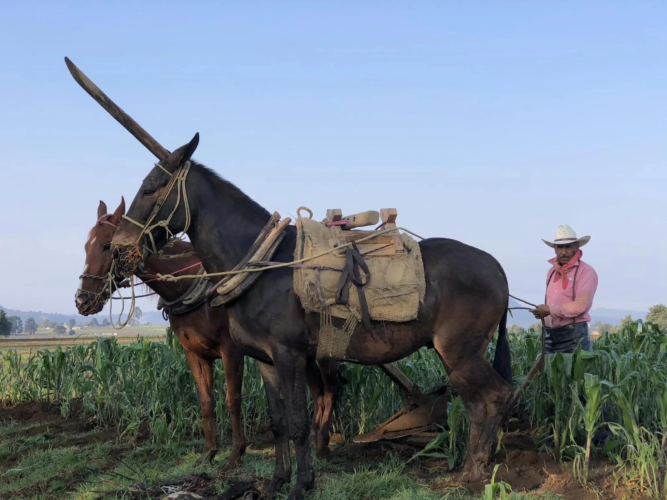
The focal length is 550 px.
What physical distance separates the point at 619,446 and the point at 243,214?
374 cm

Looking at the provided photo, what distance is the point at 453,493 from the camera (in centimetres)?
410

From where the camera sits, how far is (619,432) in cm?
460

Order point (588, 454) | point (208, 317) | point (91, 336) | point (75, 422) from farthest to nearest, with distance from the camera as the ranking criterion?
1. point (91, 336)
2. point (75, 422)
3. point (208, 317)
4. point (588, 454)

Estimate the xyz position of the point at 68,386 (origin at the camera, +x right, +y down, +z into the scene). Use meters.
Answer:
(-3.99, 2.05, 8.27)

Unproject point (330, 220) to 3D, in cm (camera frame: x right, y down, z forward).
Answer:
(-2, -26, 484)

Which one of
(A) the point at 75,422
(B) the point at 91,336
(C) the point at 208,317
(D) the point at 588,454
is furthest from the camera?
(B) the point at 91,336

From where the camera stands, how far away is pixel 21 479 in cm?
521

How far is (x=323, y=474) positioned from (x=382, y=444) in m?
1.00

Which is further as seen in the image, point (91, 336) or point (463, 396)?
point (91, 336)

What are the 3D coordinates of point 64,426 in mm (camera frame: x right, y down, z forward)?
(-3666, 2405, 7508)

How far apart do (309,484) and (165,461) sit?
2212mm

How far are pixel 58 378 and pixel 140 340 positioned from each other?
1849 millimetres

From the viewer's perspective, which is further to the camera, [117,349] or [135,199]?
[117,349]

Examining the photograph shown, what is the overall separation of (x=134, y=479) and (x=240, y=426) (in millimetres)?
1105

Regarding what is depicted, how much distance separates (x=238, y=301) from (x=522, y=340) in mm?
5210

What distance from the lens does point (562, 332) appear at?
5652 mm

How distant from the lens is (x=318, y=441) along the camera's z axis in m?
5.60

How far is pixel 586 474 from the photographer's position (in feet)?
13.6

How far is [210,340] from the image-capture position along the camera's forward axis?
18.2 ft

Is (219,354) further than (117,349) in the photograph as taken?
No

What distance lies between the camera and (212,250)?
4.45 m

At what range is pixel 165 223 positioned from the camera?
425 cm
